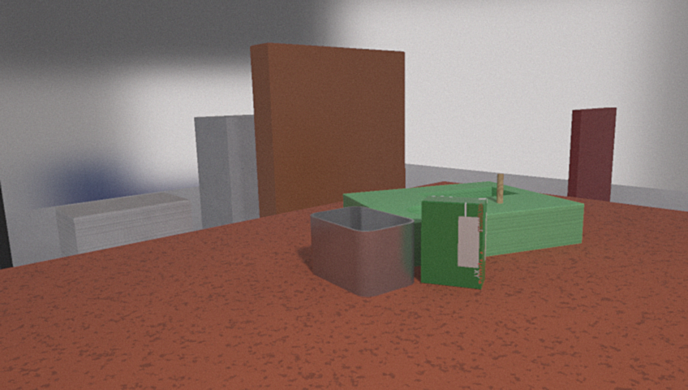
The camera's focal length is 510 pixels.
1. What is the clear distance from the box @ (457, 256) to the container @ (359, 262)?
Around 0.2 inches
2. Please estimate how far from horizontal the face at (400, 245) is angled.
Around 90°
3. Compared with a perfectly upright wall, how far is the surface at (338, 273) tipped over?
Around 0°
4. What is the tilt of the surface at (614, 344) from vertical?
Around 90°
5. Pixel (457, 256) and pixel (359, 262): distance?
Around 3.2 inches
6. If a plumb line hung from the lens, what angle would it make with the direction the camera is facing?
Around 79°
